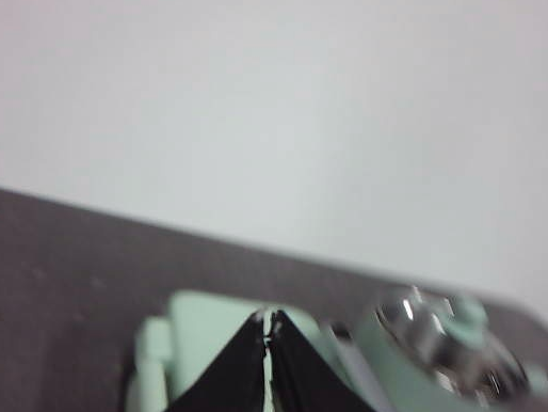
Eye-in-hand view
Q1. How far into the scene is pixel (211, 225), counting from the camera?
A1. 32.0 inches

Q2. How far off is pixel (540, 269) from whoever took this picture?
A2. 43.1 inches

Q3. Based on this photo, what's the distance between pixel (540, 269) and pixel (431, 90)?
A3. 21.5 inches

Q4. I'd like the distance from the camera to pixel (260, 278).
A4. 29.3 inches

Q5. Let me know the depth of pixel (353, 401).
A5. 3.1 inches

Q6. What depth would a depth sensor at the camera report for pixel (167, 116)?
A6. 28.0 inches

